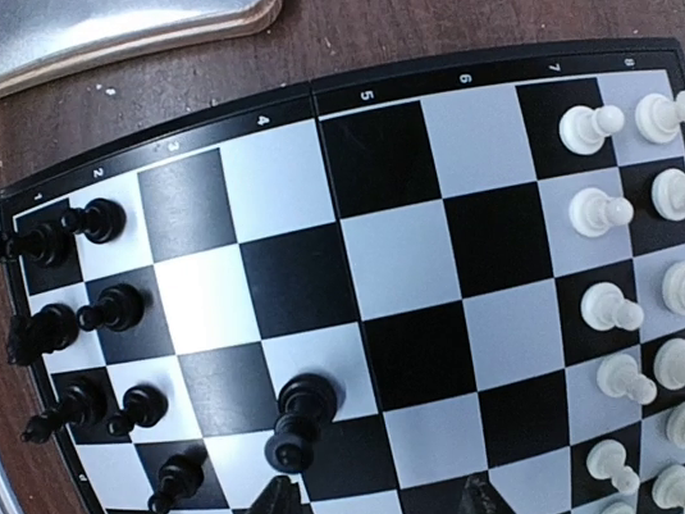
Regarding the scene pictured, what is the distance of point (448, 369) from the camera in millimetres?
133

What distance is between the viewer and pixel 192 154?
0.439 feet

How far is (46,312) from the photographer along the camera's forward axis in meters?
0.13

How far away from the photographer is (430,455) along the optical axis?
0.14 m

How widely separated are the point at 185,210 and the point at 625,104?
153mm

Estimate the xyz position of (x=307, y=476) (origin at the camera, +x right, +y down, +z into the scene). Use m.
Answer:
(-0.013, 0.076, 0.139)

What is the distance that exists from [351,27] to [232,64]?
0.149ft

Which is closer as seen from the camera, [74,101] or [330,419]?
[330,419]

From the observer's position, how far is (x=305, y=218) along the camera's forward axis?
0.434 feet

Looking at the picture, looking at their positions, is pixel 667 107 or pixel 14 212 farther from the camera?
pixel 14 212

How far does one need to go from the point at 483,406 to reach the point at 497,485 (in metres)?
0.03

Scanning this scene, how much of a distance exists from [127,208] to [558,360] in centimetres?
15.4

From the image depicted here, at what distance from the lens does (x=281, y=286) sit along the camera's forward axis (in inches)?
5.29

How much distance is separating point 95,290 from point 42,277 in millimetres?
27

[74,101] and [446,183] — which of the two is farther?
[74,101]

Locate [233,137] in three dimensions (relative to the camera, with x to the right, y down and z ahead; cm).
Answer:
(-3.5, -3.8, 13.2)

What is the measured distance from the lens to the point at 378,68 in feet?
0.42

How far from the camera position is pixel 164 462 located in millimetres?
143

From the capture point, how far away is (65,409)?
0.13 metres

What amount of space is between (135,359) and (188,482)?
0.05 meters

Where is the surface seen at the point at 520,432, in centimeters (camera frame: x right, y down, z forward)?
(6.0, 6.0, 13.2)
